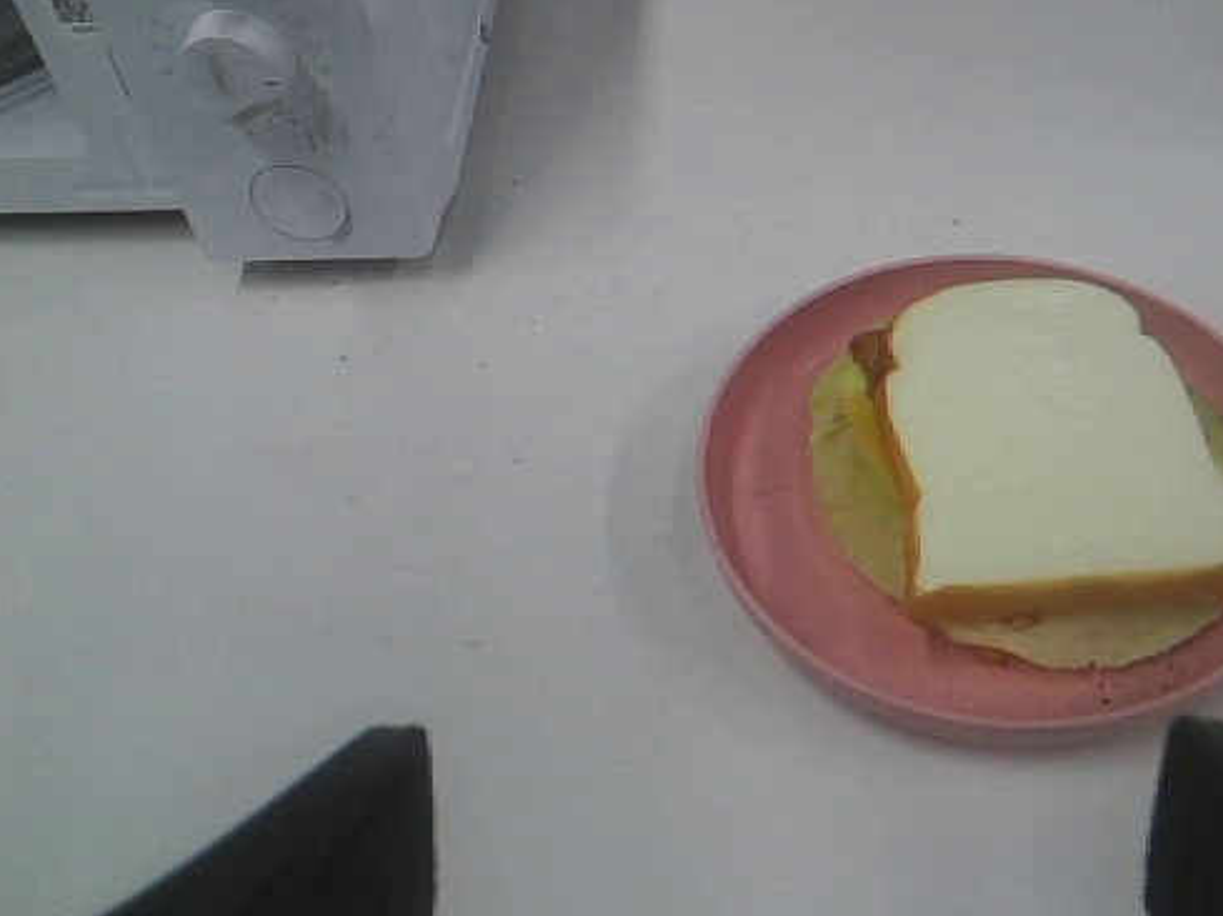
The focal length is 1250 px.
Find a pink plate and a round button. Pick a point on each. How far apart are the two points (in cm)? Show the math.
Pink plate: at (779, 554), depth ≈ 43.2 cm
Round button: at (301, 203), depth ≈ 49.1 cm
Offset across the image ≈ 23.0 cm
Depth offset = 49.1 - 43.2 = 5.9 cm
Straight-line distance = sqrt(offset across the image^2 + depth offset^2) = sqrt(23.0^2 + 5.9^2) = 23.7 cm
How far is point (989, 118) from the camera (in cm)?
60.8
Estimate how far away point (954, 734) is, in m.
0.383
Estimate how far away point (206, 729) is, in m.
0.399
